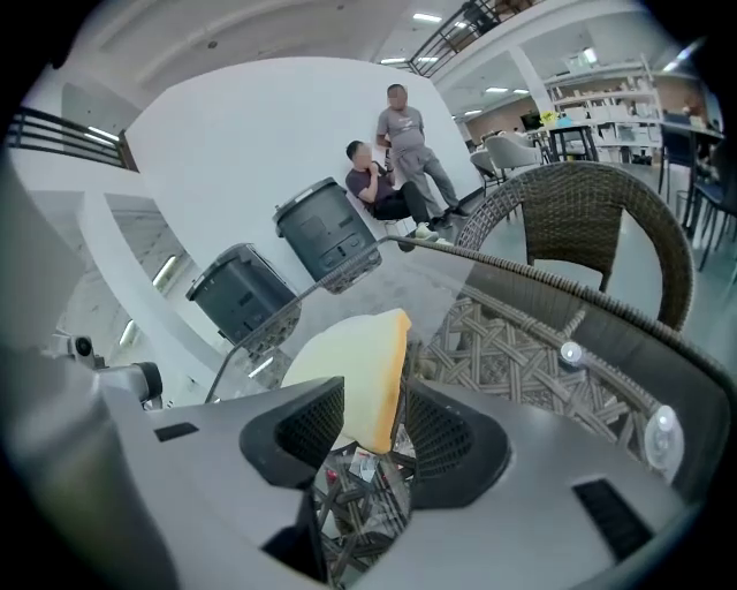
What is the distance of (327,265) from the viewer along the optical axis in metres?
1.215

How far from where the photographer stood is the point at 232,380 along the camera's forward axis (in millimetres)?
345

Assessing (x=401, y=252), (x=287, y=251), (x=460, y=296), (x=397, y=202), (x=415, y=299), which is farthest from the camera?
(x=287, y=251)

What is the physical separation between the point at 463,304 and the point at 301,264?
186.0cm

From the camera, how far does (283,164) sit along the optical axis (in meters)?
1.426

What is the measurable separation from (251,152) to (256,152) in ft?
0.160

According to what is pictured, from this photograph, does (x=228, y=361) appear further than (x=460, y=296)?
Yes

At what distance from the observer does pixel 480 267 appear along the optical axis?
18.8 centimetres

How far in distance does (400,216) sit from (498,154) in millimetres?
980

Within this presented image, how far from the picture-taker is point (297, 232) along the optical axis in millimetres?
1102

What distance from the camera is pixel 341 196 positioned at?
1117mm

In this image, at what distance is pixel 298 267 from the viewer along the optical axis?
5.909ft

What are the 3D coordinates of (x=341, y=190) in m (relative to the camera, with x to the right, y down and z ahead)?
(-0.201, -0.733, 1.118)

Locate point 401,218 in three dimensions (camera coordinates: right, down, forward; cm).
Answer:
(29.4, -71.0, 154.0)

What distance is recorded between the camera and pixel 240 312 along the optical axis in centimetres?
106.1

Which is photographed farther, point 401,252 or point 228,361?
point 228,361

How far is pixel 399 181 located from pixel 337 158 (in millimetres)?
748

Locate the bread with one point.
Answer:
(357,370)
